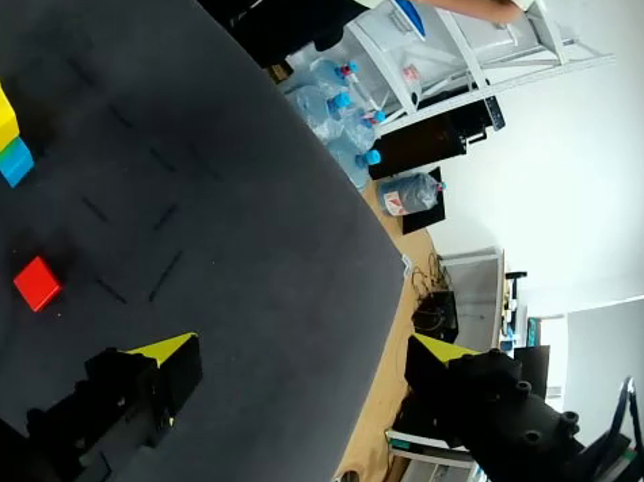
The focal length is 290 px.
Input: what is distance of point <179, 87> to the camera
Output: 0.263 m.
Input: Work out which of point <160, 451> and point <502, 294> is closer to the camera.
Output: Point <160, 451>.
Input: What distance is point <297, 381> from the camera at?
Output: 0.330 m.
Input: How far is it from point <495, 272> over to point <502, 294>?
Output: 0.559 m.
